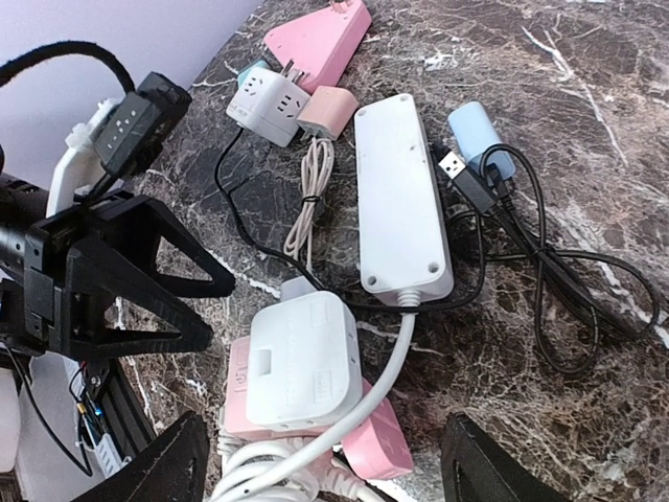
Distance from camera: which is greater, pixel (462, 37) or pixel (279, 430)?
pixel (462, 37)

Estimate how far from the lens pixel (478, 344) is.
0.203 metres

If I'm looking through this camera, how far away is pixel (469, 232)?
0.229 metres

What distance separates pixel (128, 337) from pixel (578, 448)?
0.262 metres

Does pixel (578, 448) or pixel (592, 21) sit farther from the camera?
pixel (592, 21)

